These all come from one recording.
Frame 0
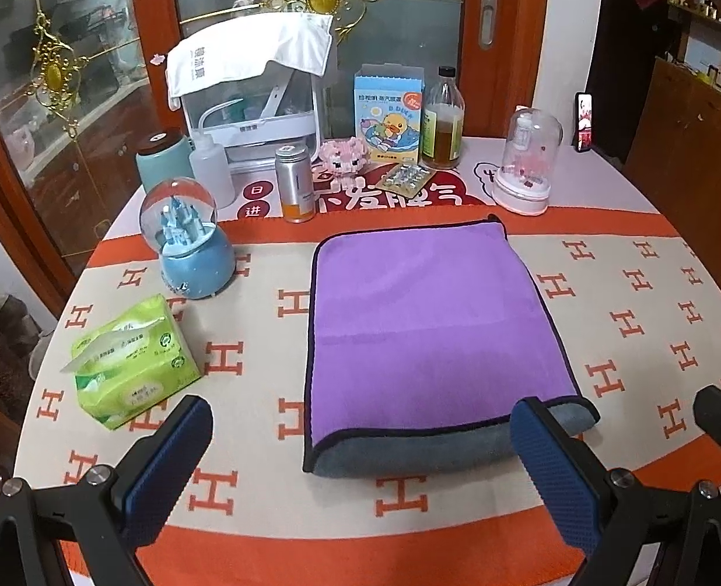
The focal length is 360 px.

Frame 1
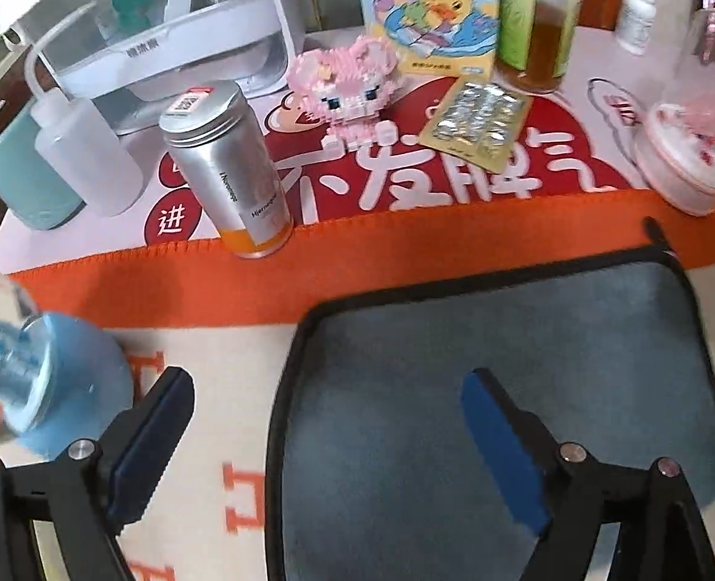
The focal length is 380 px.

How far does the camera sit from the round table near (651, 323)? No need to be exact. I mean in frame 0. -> It's roughly 400 mm from the lens.
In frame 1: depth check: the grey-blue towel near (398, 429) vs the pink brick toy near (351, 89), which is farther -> The pink brick toy is further away.
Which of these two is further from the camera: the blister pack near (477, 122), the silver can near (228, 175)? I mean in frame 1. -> I think the blister pack.
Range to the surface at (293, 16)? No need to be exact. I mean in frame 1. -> About 273 mm from the camera.
